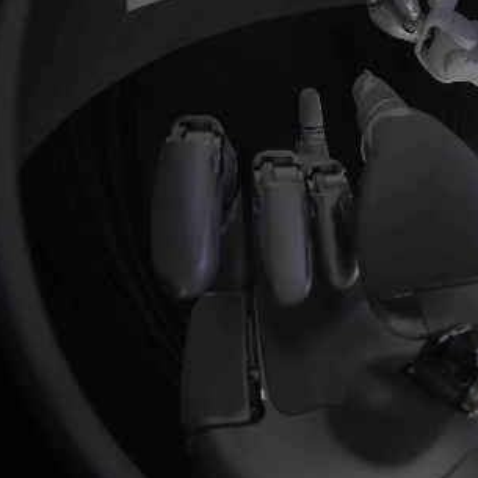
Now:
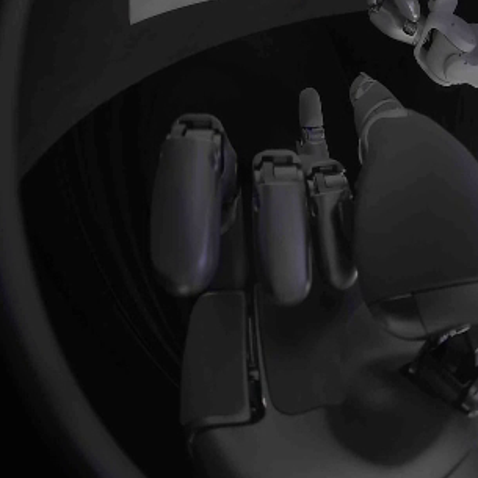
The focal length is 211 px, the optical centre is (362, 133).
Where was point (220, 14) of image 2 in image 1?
[218, 3]
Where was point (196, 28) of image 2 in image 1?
[194, 17]
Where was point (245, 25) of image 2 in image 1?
[243, 15]
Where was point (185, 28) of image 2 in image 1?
[183, 17]
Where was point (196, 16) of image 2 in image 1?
[194, 4]
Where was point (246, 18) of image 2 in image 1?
[245, 7]
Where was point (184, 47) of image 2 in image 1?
[181, 36]
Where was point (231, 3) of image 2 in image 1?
out of view
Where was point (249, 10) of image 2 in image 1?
out of view
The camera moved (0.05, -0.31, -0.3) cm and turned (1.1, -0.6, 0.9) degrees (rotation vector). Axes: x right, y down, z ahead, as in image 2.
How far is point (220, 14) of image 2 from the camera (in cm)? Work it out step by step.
In image 1: (218, 3)
Lens distortion: too large to triangulate
Estimated depth ≈ 24.3 cm
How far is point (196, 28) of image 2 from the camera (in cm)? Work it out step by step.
In image 1: (194, 17)
Lens distortion: too large to triangulate
Estimated depth ≈ 22.8 cm
